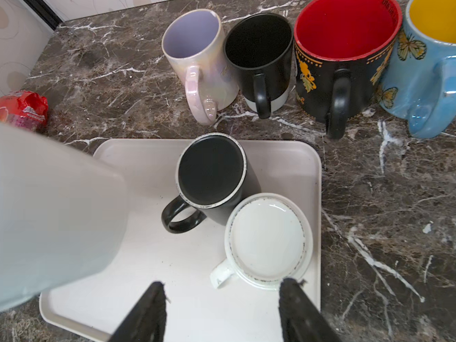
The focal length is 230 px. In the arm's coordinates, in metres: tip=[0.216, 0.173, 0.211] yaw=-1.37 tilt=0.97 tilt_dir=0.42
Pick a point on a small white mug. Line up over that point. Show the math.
Small white mug: pixel (267, 238)
Going straight down, the gripper lands at: (264, 286)
Error right in the image ≈ 0.006 m
Error up in the image ≈ 0.038 m
Image right, in the arm's axes = (cos(yaw), sin(yaw)) = (cos(-1.37), sin(-1.37)) = (0.199, -0.980)
Image up, in the arm's axes = (-sin(yaw), cos(yaw)) = (0.980, 0.199)
Move = error right × image right + error up × image up = 0.006 × (0.199, -0.980) + 0.038 × (0.980, 0.199) = (0.038, 0.002) m
New position = tip + move = (0.216, 0.173) + (0.038, 0.002) = (0.254, 0.175) m
Length of the move = √(0.038² + 0.002²) = 0.038 m
Lined up before moving (within 0.02 m)? 0.038 ≥ 0.02, so no
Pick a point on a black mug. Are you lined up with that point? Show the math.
Black mug: pixel (212, 170)
Going straight down, the gripper lands at: (264, 286)
Error right in the image ≈ -0.043 m
Error up in the image ≈ 0.102 m
Image right, in the arm's axes = (cos(yaw), sin(yaw)) = (cos(-1.37), sin(-1.37)) = (0.199, -0.980)
Image up, in the arm's axes = (-sin(yaw), cos(yaw)) = (0.980, 0.199)
Move = error right × image right + error up × image up = -0.043 × (0.199, -0.980) + 0.102 × (0.980, 0.199) = (0.091, 0.062) m
New position = tip + move = (0.216, 0.173) + (0.091, 0.062) = (0.307, 0.235) m
Length of the move = √(0.091² + 0.062²) = 0.110 m
Lined up (within 0.02 m)? 0.110 ≥ 0.02, so no
